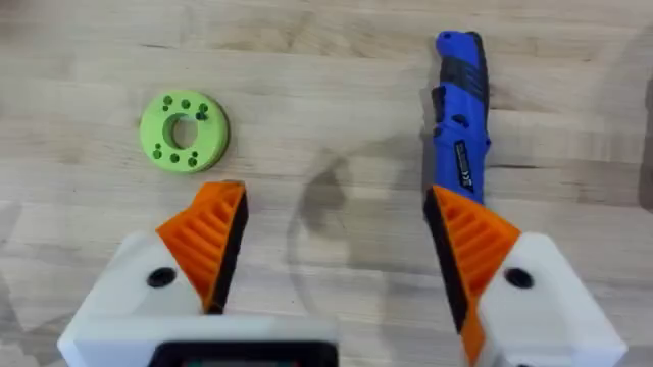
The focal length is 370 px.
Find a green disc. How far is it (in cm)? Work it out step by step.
Location: (176, 105)
Edge pixels: (140, 132), (228, 132)
Apparent size = 228 − 140 = 88 px
Physical size ≈ 9.1 cm
Depth = focal length × physical size ÷ apparent size = 370 × 9.1 ÷ 88 = 38.3 cm
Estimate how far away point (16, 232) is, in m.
0.420
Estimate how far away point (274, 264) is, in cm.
40.5
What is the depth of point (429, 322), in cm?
39.7
